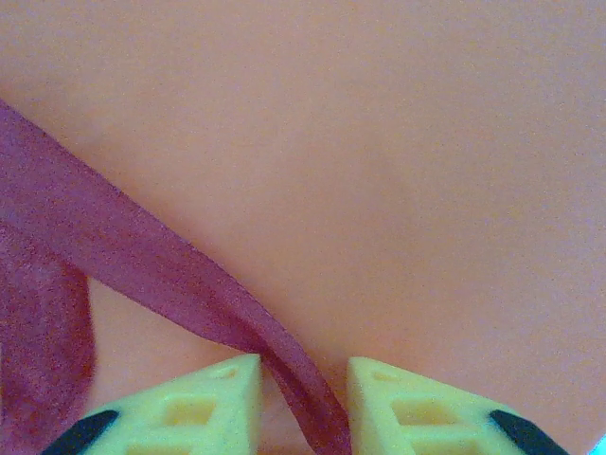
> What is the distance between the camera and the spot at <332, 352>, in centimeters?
Roughly 9.3 cm.
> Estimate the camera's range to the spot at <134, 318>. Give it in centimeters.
8.6 cm or so.
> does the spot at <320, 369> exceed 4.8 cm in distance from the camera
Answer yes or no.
yes
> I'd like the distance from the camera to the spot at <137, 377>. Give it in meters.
I'd estimate 0.087 m.
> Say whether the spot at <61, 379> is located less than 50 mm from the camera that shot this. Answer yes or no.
no
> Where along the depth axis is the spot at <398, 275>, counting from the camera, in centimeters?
Roughly 9.2 cm.
